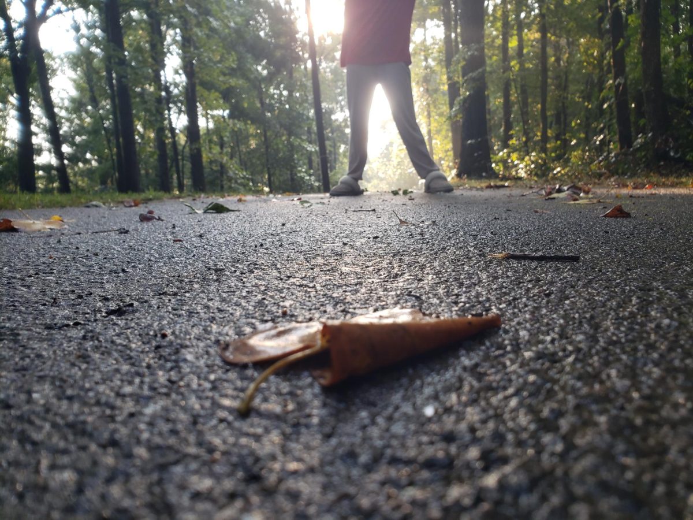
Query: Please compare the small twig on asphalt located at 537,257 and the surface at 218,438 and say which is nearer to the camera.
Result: surface at 218,438
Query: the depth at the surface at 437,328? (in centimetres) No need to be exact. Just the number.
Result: 49
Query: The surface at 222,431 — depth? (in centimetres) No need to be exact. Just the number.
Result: 45
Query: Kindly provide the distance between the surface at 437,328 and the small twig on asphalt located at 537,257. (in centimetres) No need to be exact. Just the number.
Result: 18
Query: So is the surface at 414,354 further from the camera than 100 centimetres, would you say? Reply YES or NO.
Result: NO
